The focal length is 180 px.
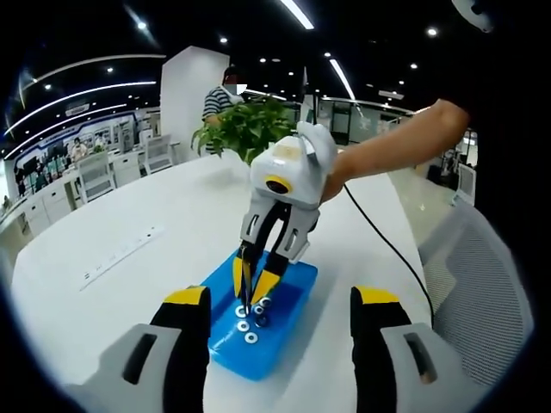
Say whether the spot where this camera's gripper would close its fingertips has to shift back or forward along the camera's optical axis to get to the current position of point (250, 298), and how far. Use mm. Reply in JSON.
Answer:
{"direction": "forward", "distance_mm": 74}

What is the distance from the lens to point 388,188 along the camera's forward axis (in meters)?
0.696

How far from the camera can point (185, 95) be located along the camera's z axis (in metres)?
2.427

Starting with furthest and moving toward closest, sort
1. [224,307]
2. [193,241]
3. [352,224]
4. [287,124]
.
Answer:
[287,124] > [352,224] > [193,241] > [224,307]

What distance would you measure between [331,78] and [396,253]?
5.550 m

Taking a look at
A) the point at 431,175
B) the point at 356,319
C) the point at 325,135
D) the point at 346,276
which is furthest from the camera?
the point at 431,175

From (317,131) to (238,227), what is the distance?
31.1 centimetres

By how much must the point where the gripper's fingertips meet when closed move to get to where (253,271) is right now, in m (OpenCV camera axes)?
(-0.034, 0.017, 0.088)

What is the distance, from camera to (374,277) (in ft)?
0.901

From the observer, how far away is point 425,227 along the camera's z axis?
188.8 cm

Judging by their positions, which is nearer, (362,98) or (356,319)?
(356,319)

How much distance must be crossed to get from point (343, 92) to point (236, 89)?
506.9 cm

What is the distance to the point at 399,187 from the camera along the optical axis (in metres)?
3.238

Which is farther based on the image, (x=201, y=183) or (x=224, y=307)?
(x=201, y=183)

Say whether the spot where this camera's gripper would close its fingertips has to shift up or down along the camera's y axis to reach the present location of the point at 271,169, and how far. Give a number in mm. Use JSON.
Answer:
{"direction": "up", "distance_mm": 91}

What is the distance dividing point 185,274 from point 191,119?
3.151 metres

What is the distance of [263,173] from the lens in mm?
164

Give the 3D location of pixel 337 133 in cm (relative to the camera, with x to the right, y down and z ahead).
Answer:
(196.8, -248.0, 556.4)

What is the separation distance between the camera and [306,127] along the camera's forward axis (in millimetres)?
164

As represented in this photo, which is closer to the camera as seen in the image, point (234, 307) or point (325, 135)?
point (325, 135)

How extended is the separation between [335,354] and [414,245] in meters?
0.328

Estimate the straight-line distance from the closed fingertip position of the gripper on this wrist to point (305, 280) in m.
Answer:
0.135

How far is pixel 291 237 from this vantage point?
20.1 cm

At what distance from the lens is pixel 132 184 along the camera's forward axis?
2.276 ft

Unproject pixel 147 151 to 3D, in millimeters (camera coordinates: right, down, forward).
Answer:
(-1866, -799, 1992)

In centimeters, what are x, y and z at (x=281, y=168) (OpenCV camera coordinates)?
(0.2, -3.4, 15.4)

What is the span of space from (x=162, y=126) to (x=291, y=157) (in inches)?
148.95
